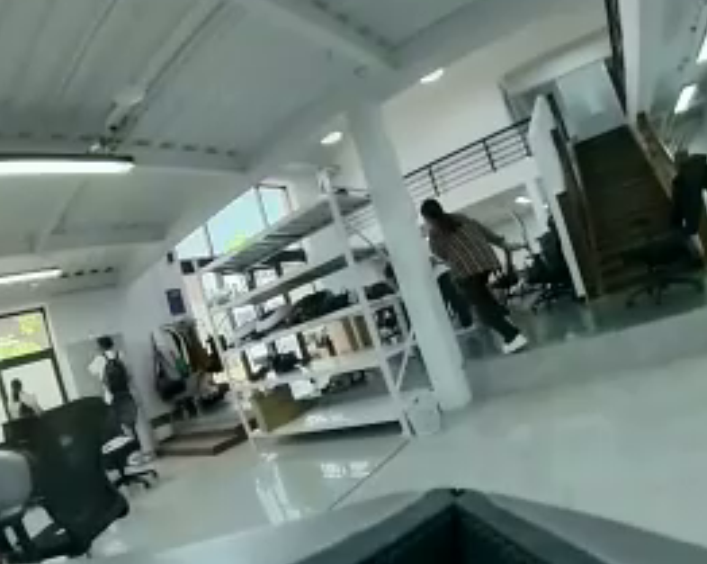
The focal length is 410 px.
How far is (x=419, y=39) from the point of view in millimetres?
2820

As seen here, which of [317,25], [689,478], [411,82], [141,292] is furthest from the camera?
[141,292]

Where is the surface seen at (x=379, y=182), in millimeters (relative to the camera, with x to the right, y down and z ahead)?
(185, -784, 3183)

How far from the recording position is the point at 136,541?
240.5 cm

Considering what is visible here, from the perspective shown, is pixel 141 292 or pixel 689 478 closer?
pixel 689 478

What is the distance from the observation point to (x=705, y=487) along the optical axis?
0.92 meters

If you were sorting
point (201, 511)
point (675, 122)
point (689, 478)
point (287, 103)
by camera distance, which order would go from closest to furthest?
1. point (689, 478)
2. point (201, 511)
3. point (287, 103)
4. point (675, 122)

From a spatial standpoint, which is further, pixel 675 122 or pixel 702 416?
pixel 675 122

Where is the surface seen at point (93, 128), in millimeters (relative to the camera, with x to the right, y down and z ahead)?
(-2000, -1143, 2901)

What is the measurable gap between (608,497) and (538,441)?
0.71m

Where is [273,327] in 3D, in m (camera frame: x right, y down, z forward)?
(-0.704, 0.397, 3.642)

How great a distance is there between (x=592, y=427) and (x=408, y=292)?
1.70m

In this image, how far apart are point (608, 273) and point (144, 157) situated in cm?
471.2

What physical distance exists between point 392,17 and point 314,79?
848 mm

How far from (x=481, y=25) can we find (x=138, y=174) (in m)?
3.31

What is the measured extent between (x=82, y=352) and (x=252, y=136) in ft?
12.42

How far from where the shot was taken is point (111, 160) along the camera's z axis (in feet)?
9.17

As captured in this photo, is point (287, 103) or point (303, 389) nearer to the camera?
point (287, 103)

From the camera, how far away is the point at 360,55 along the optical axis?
8.841 ft

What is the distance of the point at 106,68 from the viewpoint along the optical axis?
2363mm

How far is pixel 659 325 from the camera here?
210.0 cm

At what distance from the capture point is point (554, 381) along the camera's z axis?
102.34 inches

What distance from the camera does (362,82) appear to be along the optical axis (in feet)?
10.39
